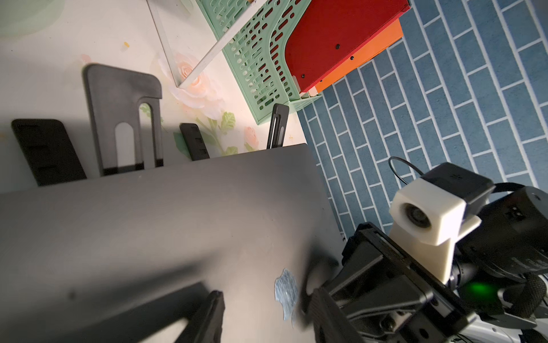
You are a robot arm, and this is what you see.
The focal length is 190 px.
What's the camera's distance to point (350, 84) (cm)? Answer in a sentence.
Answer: It's roughly 61.9 centimeters from the lens.
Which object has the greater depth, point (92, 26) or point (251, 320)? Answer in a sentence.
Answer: Point (92, 26) is further away.
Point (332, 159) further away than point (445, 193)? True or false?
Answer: True
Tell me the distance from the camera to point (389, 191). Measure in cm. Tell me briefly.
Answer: Approximately 59.4 centimeters.
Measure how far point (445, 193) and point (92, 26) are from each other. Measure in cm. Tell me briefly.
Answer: Looks like 36.8 centimeters.
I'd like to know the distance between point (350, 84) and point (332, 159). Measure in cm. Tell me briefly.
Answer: roughly 23.0 centimeters
